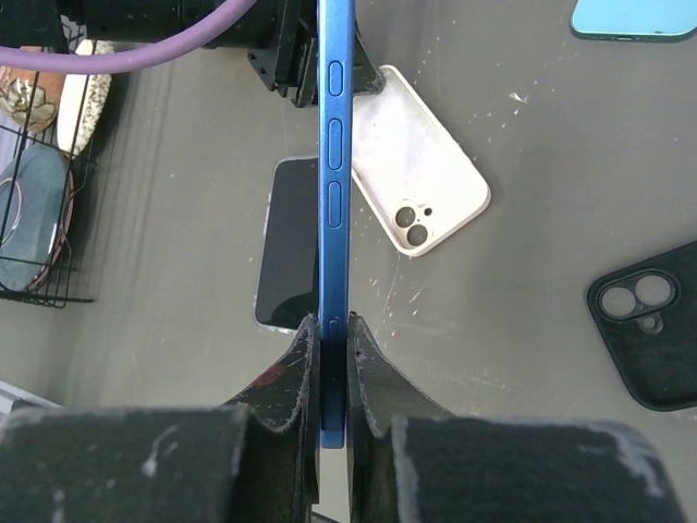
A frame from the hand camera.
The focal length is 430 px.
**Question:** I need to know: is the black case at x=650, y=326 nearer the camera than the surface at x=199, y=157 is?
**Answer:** yes

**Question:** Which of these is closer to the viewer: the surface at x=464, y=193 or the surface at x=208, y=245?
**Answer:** the surface at x=464, y=193

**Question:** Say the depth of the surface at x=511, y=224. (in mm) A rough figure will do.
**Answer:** about 280 mm

